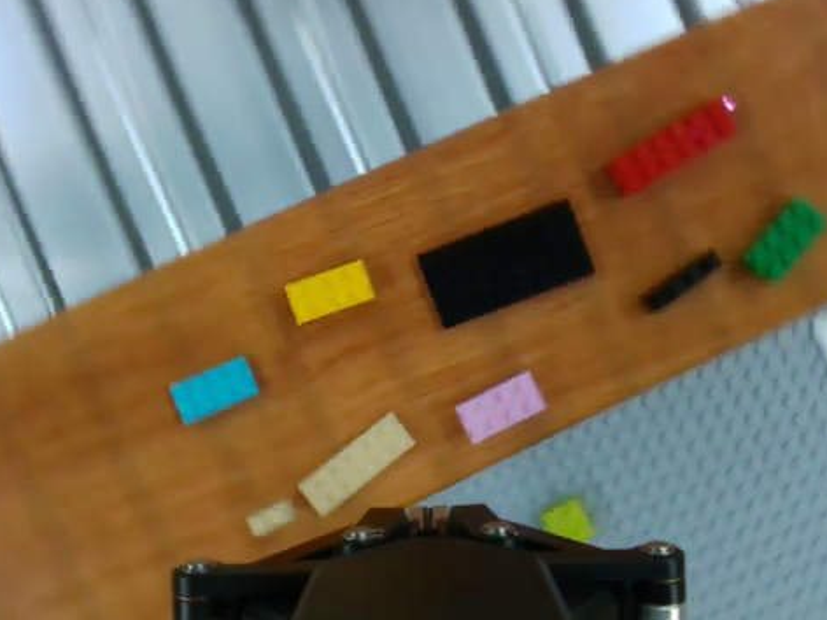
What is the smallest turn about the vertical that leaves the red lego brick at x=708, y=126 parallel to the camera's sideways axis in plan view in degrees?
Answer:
31
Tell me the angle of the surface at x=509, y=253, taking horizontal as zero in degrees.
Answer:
1
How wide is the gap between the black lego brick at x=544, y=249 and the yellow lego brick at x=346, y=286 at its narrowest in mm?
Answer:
20
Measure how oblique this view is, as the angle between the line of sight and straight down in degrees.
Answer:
5
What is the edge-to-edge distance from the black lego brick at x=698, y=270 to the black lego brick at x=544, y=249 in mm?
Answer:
22
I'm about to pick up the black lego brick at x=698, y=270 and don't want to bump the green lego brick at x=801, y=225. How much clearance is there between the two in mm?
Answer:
9
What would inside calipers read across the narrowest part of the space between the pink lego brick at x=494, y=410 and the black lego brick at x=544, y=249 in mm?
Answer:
27
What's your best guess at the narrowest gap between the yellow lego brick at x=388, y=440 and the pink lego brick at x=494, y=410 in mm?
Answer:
20
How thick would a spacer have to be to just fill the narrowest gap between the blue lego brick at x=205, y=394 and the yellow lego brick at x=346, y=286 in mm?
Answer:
27
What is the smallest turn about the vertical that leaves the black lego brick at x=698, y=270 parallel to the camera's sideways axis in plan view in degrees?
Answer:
35
